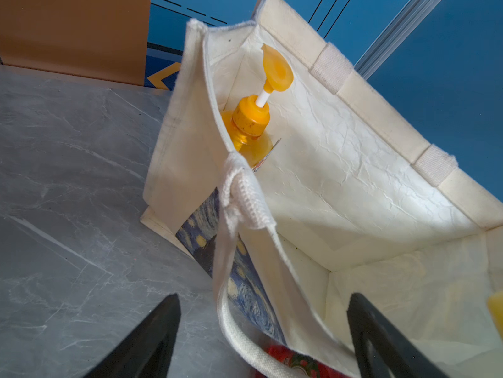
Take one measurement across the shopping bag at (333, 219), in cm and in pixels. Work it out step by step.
Physical size ≈ 29.1 cm
Endpoints: (226, 336), (416, 130)
Apparent size = √((416 − 226)² + (336 − 130)²) = 280 px
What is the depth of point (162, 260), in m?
0.31
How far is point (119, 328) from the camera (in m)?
0.25
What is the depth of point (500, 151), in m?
0.47
